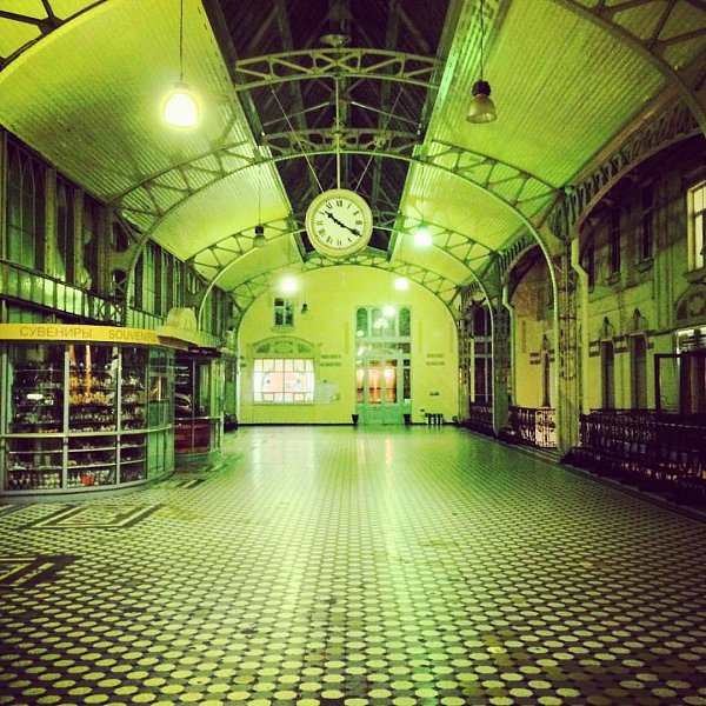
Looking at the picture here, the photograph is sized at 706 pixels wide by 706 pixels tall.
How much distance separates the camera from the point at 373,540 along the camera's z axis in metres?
7.01

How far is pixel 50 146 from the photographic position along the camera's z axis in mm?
10805

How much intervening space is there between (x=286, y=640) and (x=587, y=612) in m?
2.17

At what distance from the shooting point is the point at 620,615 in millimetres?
4648

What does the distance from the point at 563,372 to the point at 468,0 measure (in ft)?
24.7

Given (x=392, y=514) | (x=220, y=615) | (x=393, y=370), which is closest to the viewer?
(x=220, y=615)

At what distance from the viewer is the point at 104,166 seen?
1227cm

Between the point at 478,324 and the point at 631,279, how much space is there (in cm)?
1424

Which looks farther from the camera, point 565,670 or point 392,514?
point 392,514

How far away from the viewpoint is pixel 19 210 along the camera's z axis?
34.5 feet

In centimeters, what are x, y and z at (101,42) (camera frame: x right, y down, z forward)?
(-343, -424, 898)

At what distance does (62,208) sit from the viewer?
39.7 ft

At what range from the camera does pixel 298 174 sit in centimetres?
1880

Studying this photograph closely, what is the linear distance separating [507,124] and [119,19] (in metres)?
6.61

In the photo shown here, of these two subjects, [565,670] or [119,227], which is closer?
[565,670]

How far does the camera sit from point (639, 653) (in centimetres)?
398

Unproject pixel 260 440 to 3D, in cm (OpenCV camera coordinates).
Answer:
(-285, 271, 2031)

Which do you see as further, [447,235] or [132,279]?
[447,235]

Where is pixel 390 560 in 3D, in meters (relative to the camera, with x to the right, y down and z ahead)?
(0.35, 1.96, 6.21)

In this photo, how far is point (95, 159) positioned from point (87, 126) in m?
1.16

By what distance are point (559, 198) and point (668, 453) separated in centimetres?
631

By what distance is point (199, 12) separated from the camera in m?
9.27

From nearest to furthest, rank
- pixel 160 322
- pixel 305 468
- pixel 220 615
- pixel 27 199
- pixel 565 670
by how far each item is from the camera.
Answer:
pixel 565 670 < pixel 220 615 < pixel 27 199 < pixel 305 468 < pixel 160 322
